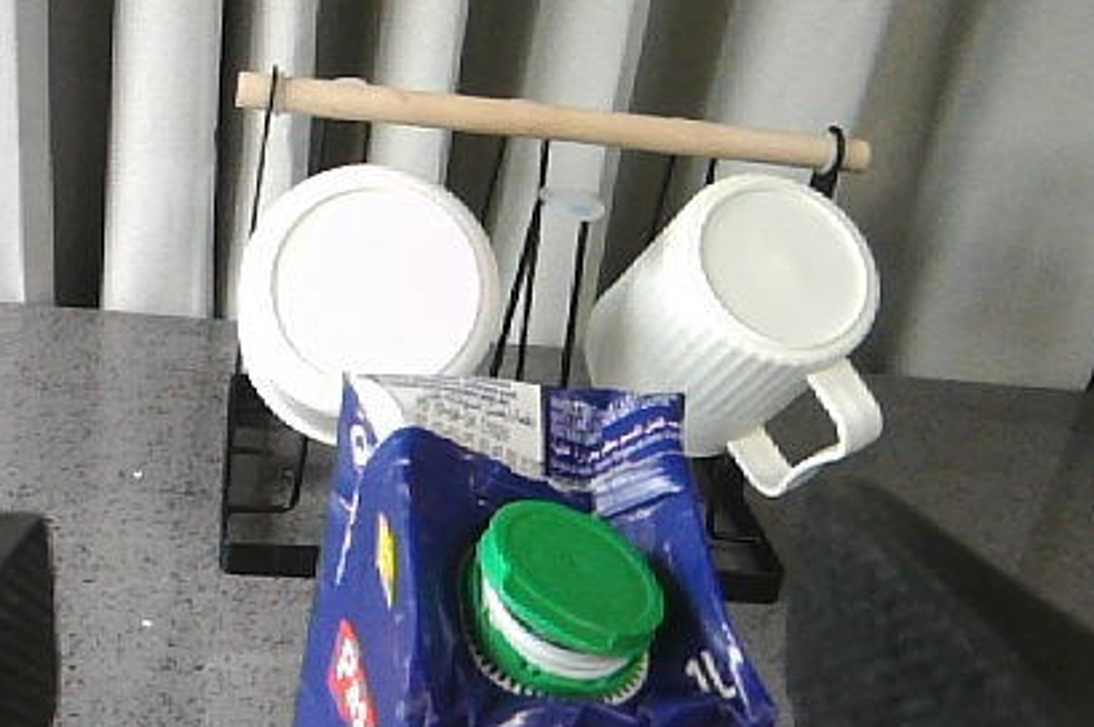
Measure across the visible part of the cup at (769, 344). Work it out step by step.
True span ≈ 10.0 cm
Opposite edges: (656, 238), (870, 439)
Span in the image = √((870 − 656)² + (439 − 238)²) = 294 px
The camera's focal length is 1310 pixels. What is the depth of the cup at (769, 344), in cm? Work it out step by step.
Distance = focal length × true span ÷ span in the image = 1310 × 10.0 ÷ 294 = 44.6 cm
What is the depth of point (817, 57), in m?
0.649
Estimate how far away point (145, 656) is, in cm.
45.4
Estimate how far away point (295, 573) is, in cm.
50.2
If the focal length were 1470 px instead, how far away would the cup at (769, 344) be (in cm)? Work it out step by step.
Distance = focal length × true span ÷ span in the image = 1470 × 10.0 ÷ 294 = 50.0 cm
